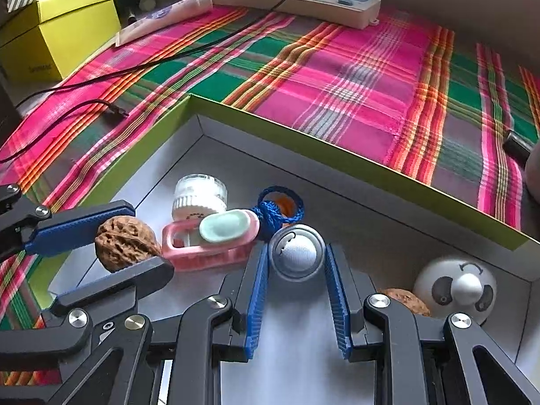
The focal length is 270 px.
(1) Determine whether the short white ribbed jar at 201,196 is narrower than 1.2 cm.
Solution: No
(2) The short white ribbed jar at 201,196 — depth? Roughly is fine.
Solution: About 12 cm
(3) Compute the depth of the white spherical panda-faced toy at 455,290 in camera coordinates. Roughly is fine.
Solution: About 10 cm
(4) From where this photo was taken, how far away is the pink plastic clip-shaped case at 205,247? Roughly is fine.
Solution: About 11 cm
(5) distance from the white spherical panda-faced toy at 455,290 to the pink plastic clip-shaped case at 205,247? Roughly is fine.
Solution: About 11 cm
